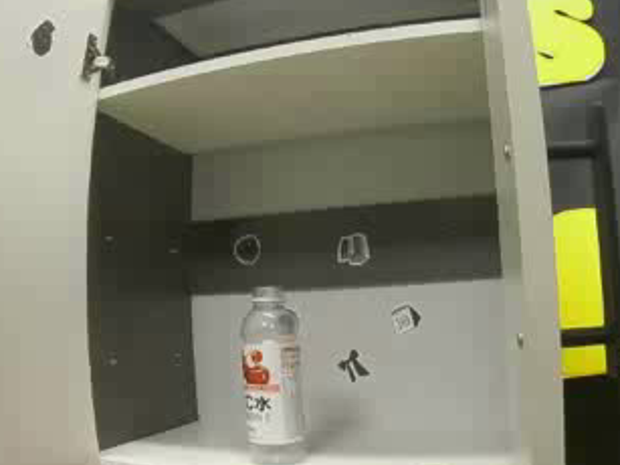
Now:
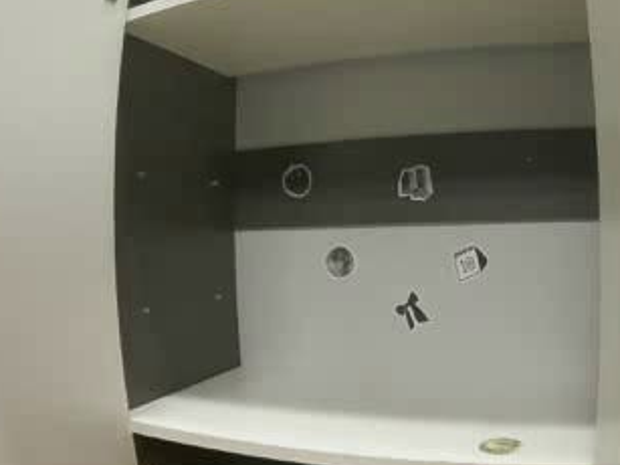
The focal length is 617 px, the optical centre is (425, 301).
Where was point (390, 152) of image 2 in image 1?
[330, 222]
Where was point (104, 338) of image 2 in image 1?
[77, 382]
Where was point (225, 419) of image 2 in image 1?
[185, 458]
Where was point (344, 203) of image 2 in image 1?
[289, 269]
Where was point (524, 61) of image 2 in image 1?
[444, 137]
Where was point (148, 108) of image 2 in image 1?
[117, 177]
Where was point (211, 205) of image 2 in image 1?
[170, 271]
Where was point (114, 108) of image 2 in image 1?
[87, 177]
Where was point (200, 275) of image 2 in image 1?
[162, 336]
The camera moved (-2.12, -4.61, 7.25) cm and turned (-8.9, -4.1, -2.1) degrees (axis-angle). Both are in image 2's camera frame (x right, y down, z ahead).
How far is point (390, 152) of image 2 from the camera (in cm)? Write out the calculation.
Same point in image 1: (330, 222)
Lens distortion: too large to triangulate
Estimated depth ≈ 72.6 cm
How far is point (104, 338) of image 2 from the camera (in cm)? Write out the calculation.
Same point in image 1: (77, 382)
Lens distortion: too large to triangulate
Estimated depth ≈ 53.3 cm
